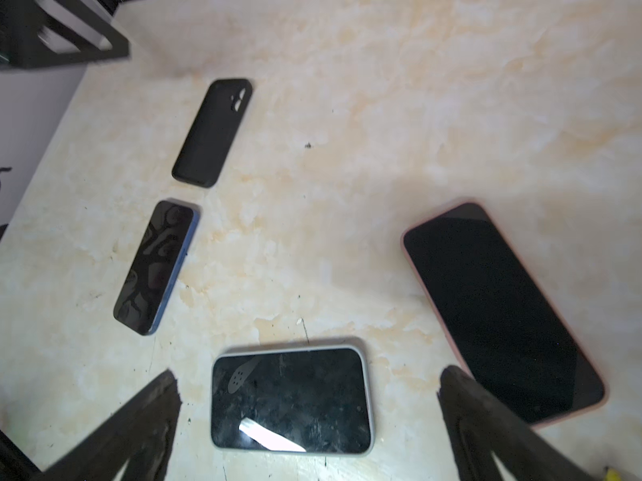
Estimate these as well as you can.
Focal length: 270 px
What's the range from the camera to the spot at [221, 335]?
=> approx. 11.0 in
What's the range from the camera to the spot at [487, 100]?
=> approx. 10.3 in
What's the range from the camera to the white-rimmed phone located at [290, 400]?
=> approx. 9.3 in
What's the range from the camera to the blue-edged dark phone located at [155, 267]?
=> approx. 12.5 in
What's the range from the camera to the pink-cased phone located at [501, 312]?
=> approx. 8.2 in
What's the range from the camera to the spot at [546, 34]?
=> approx. 10.3 in
